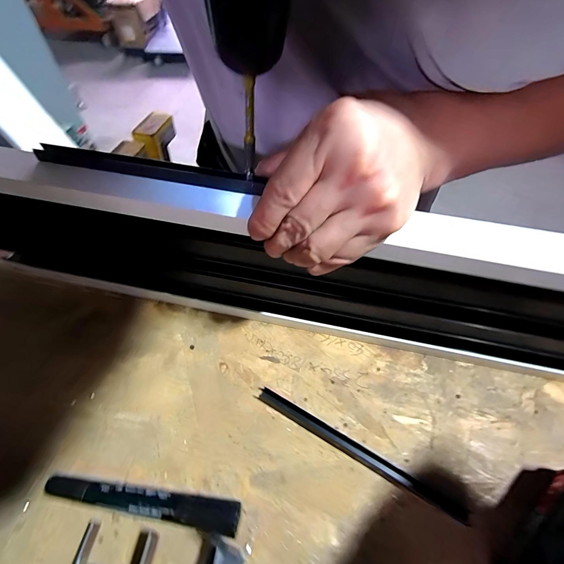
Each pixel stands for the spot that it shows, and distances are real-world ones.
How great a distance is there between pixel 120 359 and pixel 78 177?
162 millimetres

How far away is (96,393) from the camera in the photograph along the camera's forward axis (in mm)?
268

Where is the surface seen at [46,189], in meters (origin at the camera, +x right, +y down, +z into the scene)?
(-0.170, -0.067, 0.222)

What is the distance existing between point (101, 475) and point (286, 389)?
15.8cm

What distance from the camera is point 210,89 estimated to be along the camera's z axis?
0.846ft

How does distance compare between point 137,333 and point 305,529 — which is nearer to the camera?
point 305,529

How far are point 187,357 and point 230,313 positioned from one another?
5.9 cm

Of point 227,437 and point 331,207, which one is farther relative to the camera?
point 227,437

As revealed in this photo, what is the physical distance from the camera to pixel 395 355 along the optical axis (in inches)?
11.93

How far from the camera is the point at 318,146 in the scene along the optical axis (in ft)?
0.522

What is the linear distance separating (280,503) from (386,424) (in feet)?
0.350

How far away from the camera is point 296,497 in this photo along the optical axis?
23.2cm

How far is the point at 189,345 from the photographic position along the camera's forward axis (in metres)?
0.302

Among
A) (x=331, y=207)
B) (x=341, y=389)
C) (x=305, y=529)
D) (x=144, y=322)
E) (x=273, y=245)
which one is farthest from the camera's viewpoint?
(x=144, y=322)

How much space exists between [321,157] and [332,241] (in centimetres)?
4.6

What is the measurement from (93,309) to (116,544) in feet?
0.656

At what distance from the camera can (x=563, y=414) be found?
0.890 feet

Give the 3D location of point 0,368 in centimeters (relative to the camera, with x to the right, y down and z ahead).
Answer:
(-25.0, 7.7, 27.3)

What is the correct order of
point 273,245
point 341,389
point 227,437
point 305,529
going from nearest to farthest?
point 273,245 < point 305,529 < point 227,437 < point 341,389

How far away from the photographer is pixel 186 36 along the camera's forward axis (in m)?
0.227

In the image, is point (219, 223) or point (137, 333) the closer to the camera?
point (219, 223)

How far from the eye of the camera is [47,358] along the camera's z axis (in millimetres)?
281

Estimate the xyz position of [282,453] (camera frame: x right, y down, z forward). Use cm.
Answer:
(0.0, 13.8, 24.7)
